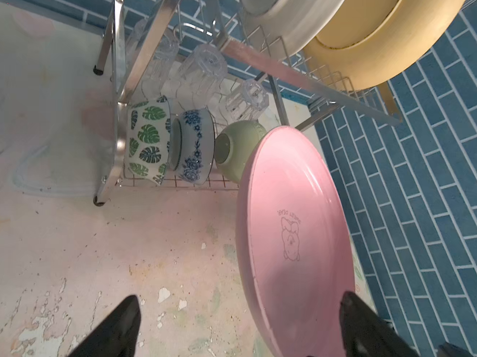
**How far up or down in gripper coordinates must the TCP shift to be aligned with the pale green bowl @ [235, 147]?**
The TCP, moving up or down in the end effector's frame to center on the pale green bowl @ [235, 147], needs to go 8.0 centimeters down.

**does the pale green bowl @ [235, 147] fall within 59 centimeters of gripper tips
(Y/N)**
Y.

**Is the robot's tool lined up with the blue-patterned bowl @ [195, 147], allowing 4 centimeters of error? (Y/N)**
N.

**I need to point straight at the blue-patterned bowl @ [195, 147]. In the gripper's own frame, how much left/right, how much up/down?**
Move 5.8 centimeters to the left and 5.2 centimeters down.

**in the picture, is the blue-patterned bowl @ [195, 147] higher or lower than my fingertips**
In the picture, the blue-patterned bowl @ [195, 147] appears higher than the fingertips.

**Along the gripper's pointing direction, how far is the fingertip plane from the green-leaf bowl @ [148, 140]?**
Something like 22.6 centimeters.

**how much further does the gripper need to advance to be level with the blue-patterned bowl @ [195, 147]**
Estimated 26.2 centimeters.

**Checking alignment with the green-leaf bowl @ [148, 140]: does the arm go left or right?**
Confirmed: left.

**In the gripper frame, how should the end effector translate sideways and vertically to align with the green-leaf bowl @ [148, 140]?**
The sideways and vertical offset from the gripper's axis to the green-leaf bowl @ [148, 140] is 11.0 centimeters to the left and 2.6 centimeters down.

